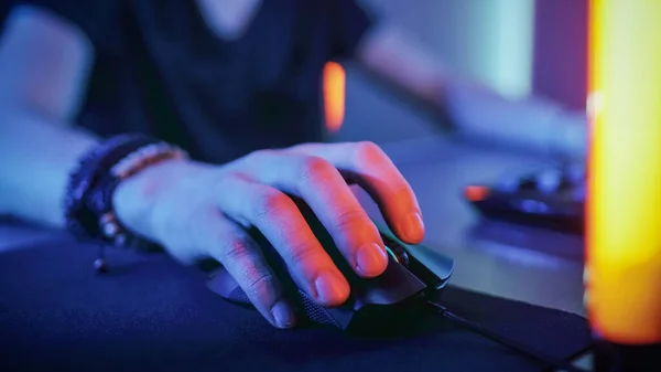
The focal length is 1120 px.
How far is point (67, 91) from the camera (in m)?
0.792
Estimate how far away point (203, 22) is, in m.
0.891
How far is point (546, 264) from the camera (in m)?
0.577
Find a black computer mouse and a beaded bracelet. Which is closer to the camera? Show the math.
Black computer mouse: at (364, 296), depth: about 47.7 cm
Beaded bracelet: at (104, 186), depth: about 60.9 cm
Compare the depths: 47.7 < 60.9
Closer: black computer mouse
